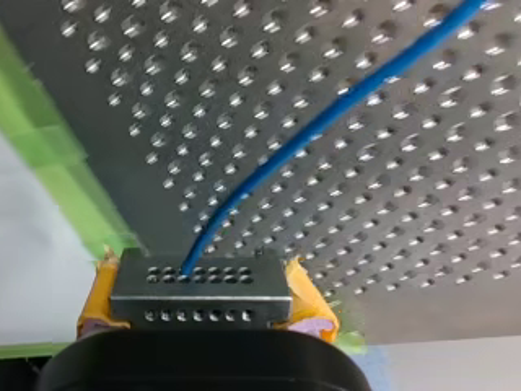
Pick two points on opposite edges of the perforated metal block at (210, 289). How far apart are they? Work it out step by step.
Real size ≈ 4.0 cm
Endpoints: (113, 287), (290, 292)
Apparent size = √((290 - 113)² + (292 - 287)²) = 177 px
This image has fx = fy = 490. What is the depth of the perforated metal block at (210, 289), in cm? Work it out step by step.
Distance = focal length · real size / apparent size = 490 · 4.0 / 177 = 11.1 cm
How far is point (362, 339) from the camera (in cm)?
36.4
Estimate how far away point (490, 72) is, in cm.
20.7
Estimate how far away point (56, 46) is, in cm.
23.8
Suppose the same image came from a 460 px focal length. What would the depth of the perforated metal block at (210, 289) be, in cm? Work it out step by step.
Distance = focal length · real size / apparent size = 460 · 4.0 / 177 = 10.4 cm
